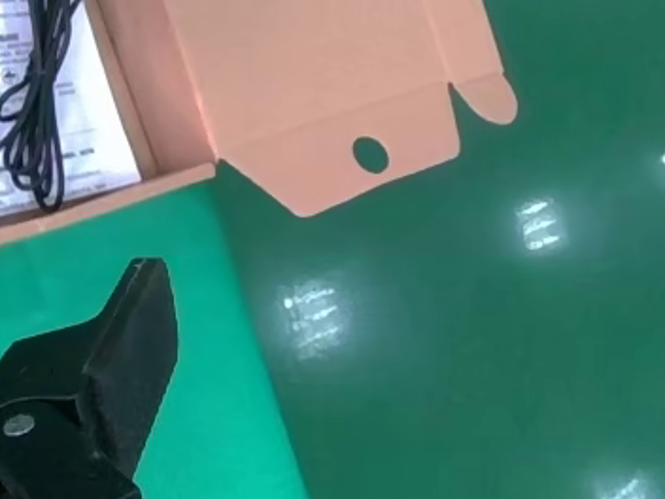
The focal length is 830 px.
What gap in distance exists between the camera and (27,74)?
0.396 metres

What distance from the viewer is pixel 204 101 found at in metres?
0.390

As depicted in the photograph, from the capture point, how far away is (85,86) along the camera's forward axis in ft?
1.347

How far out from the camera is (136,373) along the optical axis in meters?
0.129

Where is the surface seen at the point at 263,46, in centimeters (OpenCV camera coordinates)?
(-3.4, -10.2, 41.3)

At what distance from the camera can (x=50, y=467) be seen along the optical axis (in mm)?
94

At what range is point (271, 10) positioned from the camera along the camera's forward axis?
41.7 cm

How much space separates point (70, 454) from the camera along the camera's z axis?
0.315ft

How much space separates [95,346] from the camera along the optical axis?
0.395ft

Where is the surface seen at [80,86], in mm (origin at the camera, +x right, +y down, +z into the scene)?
(-123, -80, 409)

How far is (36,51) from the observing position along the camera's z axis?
39.5 cm
